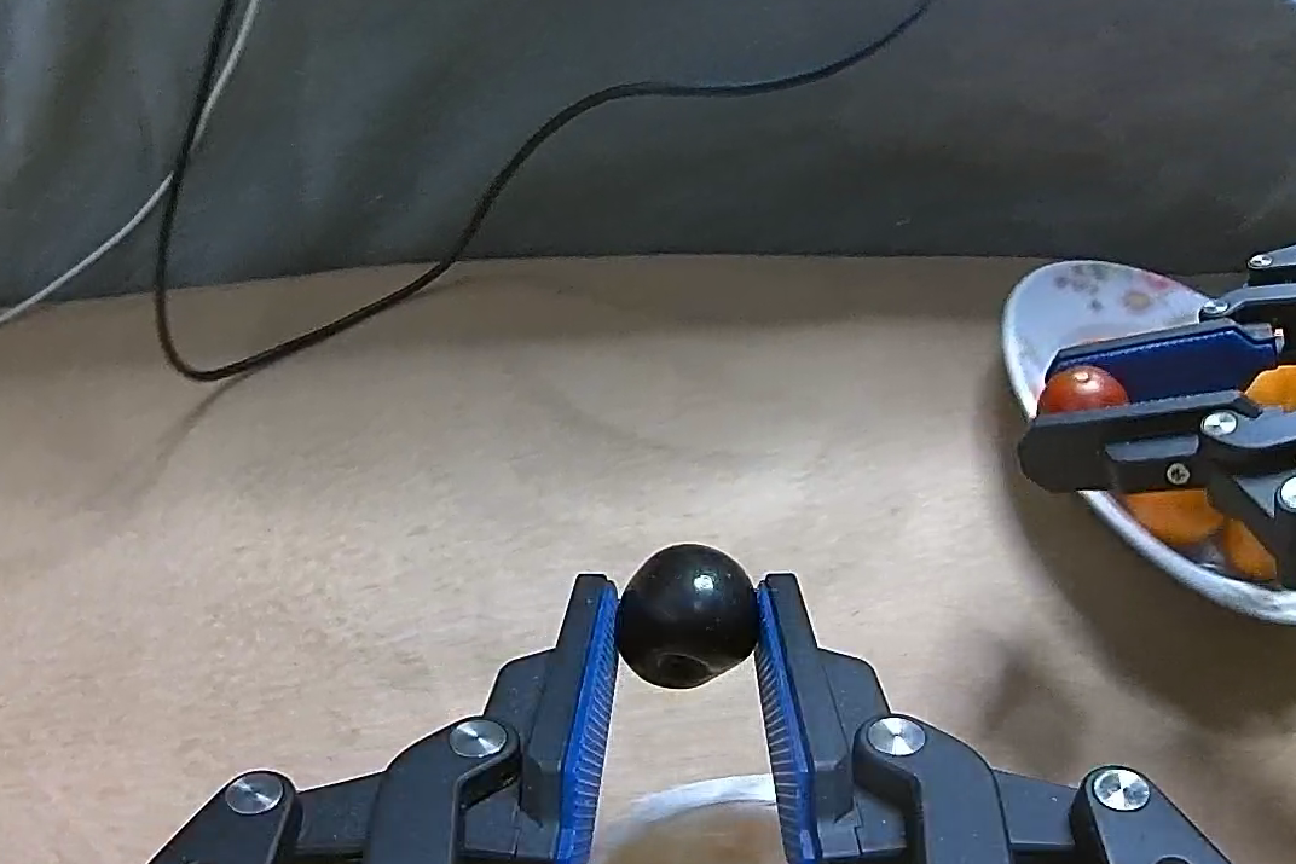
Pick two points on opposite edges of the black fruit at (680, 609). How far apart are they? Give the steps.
Physical span: about 2.2 cm
Opposite edges: (649, 557), (720, 675)
Span in the image = sqrt((720 - 649)^2 + (675 - 557)^2) = 138 px
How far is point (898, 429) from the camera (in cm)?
23.5
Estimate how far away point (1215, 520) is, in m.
0.187
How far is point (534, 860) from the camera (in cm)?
6.1
